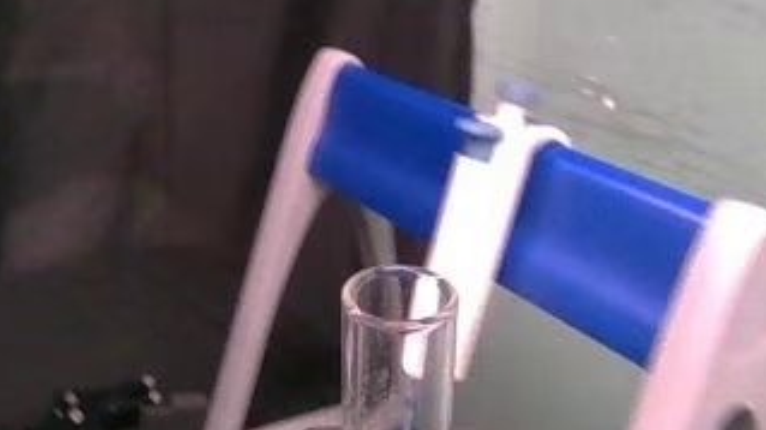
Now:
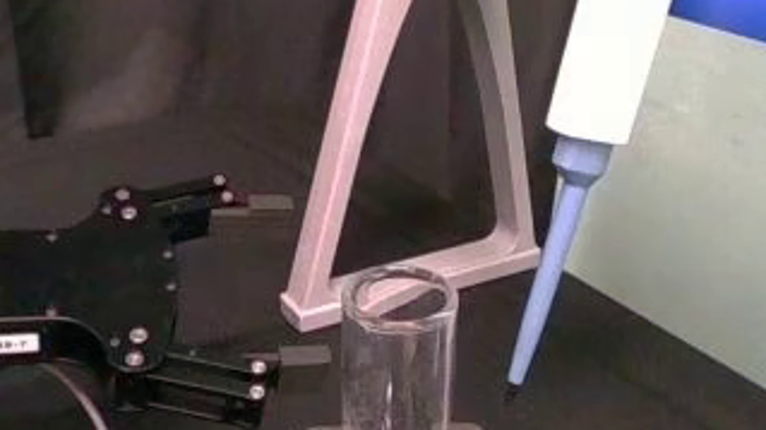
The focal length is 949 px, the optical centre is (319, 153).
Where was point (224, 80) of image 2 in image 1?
[150, 227]
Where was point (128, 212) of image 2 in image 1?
[76, 415]
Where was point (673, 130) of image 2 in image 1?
hidden
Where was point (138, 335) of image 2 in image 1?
out of view
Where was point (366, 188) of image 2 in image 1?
[273, 340]
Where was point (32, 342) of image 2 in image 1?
out of view
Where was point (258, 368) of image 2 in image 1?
out of view
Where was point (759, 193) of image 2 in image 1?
hidden
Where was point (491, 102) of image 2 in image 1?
hidden
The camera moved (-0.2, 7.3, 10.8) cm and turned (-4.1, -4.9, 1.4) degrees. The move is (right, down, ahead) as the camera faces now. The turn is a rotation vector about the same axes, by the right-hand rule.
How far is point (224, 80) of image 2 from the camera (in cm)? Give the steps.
In image 1: (150, 227)
Lens distortion: small
Without the rotation = (150, 227) rotated by (4.1, 4.9, -1.4) degrees = (234, 162)
Shift in y = 162 − 80 = 82 px
Pixels from centre = 162 − 153 = 9 px
Depth = (focal length × move down − pixels from centre × move ahead) / shift = (949 × 7.3 − 9 × 10.8) / 82 = (6927.7 − 97.2) / 82 = 6830.5 / 82 = 83.3 cm
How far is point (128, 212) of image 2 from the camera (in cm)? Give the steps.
In image 1: (76, 415)
Lens distortion: small
Without the rotation = (76, 415) rotated by (4.1, 4.9, -1.4) degrees = (170, 344)
Shift in y = 344 − 212 = 132 px
Pixels from centre = 344 − 153 = 191 px
Depth = (focal length × move down − pixels from centre × move ahead) / shift = (949 × 7.3 − 191 × 10.8) / 132 = (6927.7 − 2062.8) / 132 = 4864.9 / 132 = 36.9 cm
